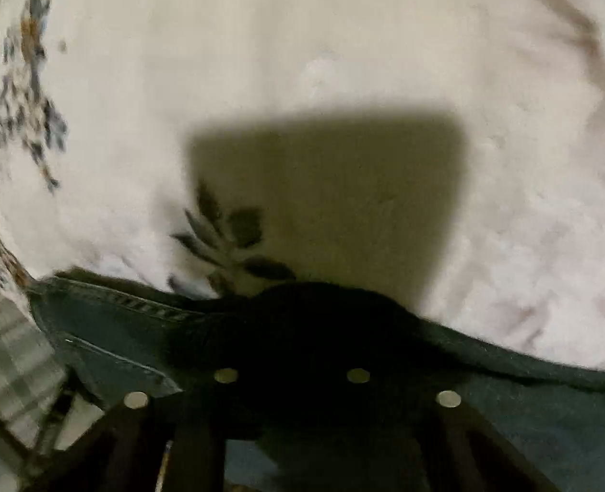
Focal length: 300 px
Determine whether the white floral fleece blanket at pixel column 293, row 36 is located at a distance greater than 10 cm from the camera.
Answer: nope
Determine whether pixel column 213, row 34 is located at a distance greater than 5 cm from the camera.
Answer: yep
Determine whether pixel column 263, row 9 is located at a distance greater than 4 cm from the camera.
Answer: yep
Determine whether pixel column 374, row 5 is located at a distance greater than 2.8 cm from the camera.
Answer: yep
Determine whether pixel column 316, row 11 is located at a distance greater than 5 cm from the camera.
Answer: yep
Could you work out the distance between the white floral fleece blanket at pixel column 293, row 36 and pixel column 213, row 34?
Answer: about 0.029 m
